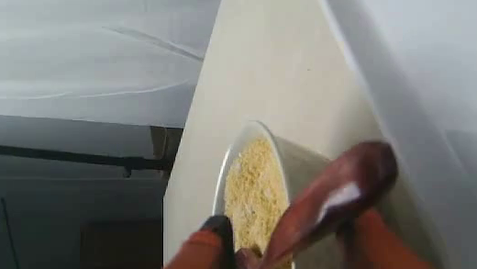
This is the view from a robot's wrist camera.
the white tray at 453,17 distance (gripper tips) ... 104 mm
